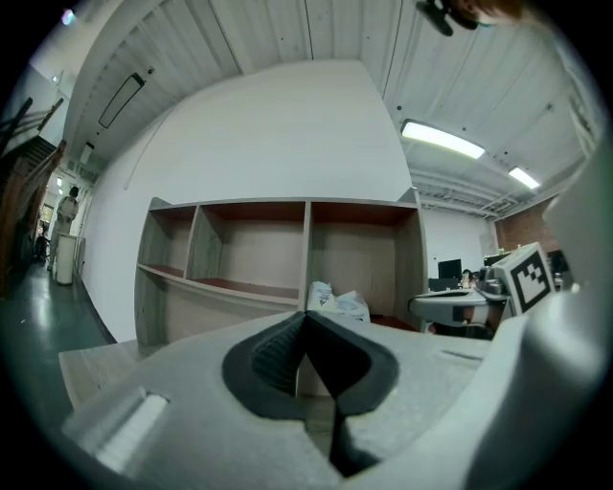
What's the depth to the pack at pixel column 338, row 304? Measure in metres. The pack at pixel column 338, row 304 sits about 0.282 metres away.
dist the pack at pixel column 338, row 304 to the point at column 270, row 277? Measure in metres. 0.213 metres or so.
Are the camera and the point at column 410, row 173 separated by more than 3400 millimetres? no
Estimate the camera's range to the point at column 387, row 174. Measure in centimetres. 43.5 centimetres or so.
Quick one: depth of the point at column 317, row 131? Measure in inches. Close to 19.8 inches.
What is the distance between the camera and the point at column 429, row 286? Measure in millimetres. I'd estimate 2390 millimetres.
